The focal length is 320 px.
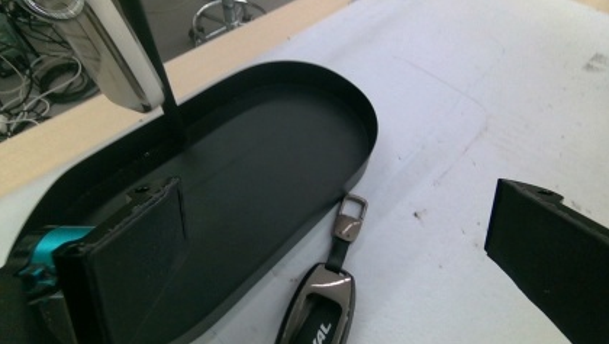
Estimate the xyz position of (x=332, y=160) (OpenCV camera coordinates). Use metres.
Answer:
(0.025, -0.010, 0.284)

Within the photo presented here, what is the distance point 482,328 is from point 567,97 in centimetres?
29.4

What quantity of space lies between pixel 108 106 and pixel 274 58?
7.35 inches

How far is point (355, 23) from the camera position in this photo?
410 mm

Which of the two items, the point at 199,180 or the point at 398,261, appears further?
the point at 199,180

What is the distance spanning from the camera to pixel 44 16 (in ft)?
0.36

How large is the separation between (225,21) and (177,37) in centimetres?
26.4

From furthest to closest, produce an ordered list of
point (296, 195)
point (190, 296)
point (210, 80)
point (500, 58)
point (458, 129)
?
point (500, 58)
point (210, 80)
point (458, 129)
point (296, 195)
point (190, 296)

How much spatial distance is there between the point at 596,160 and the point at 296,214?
0.30 metres

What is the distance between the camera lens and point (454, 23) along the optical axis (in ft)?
1.39

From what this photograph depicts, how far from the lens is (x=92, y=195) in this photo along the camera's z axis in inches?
9.80

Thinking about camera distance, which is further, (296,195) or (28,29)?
(28,29)

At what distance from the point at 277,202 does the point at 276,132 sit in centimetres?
7.4

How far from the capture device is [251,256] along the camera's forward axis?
0.763 ft

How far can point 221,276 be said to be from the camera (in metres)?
0.22

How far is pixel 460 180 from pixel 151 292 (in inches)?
10.75

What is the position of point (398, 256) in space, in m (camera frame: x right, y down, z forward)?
(0.071, 0.064, 0.240)

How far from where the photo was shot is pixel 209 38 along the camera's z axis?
1.29m

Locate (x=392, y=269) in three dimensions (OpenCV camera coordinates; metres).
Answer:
(0.065, 0.072, 0.234)

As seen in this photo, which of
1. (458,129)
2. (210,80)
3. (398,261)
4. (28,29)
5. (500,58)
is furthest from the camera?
(28,29)

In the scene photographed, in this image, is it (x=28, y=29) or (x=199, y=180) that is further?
(x=28, y=29)

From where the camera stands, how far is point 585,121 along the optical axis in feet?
1.09

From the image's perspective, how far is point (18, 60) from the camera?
3.898ft
